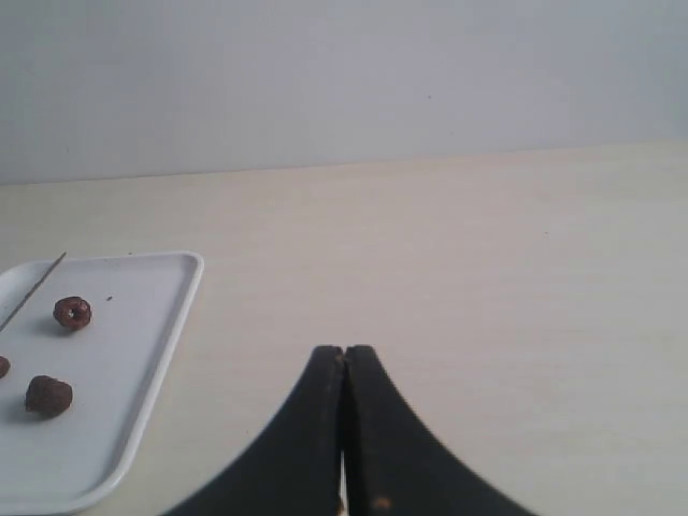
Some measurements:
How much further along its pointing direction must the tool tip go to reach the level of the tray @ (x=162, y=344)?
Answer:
About 259 millimetres
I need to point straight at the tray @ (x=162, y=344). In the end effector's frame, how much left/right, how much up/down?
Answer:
Left 136 millimetres, down 152 millimetres
